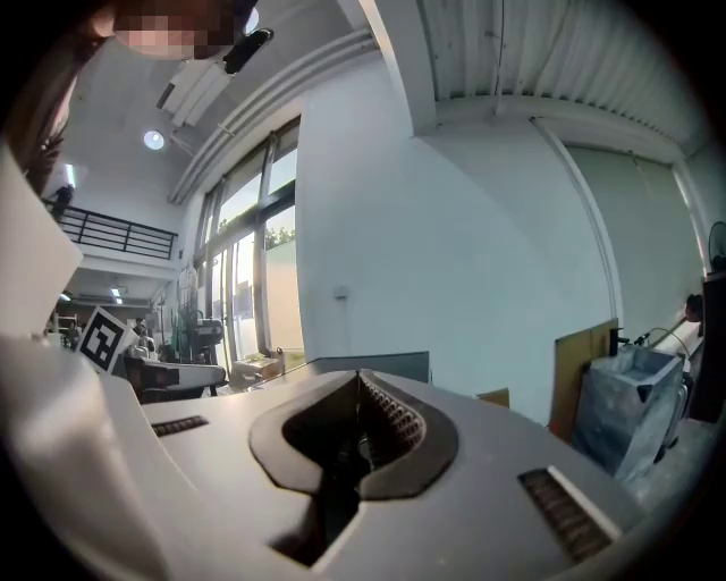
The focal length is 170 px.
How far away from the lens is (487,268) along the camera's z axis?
914mm

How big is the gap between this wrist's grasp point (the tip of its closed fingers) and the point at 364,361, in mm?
700

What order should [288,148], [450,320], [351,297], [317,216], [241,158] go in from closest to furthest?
[450,320] → [351,297] → [317,216] → [288,148] → [241,158]

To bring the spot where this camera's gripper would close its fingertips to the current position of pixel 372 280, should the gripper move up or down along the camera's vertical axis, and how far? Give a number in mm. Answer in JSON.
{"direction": "up", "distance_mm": 108}

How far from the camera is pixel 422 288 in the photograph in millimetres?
1044

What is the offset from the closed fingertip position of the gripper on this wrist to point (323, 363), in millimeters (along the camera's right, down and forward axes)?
(-188, 314, 685)

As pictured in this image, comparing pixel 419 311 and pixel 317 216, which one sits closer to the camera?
pixel 419 311

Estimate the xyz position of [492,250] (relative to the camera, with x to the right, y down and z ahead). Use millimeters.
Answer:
(801, -240, 906)

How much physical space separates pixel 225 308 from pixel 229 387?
57.44 inches

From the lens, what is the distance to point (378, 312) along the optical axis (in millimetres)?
1131

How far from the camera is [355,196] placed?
49.59 inches

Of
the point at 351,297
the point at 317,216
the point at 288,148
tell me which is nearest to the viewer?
the point at 351,297

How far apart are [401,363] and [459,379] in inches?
23.24

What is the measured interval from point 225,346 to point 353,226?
276.1 cm

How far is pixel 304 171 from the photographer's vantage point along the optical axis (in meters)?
1.496

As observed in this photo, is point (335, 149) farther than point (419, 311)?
Yes

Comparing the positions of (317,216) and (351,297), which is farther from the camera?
(317,216)

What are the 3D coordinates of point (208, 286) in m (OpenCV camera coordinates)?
(-2.941, -0.044, 2.593)

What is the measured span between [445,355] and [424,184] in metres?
1.168

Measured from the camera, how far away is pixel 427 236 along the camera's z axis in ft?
3.465

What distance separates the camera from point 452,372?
0.937 metres

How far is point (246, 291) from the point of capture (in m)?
2.155

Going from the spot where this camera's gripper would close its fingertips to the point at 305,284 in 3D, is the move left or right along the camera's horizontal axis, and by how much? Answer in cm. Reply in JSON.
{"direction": "left", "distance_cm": 46.3}

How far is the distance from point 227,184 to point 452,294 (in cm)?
478.4

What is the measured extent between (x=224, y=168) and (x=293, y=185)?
3036 millimetres

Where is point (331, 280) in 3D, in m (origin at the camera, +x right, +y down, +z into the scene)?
(-0.239, -0.060, 1.271)

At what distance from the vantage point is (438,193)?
1044mm
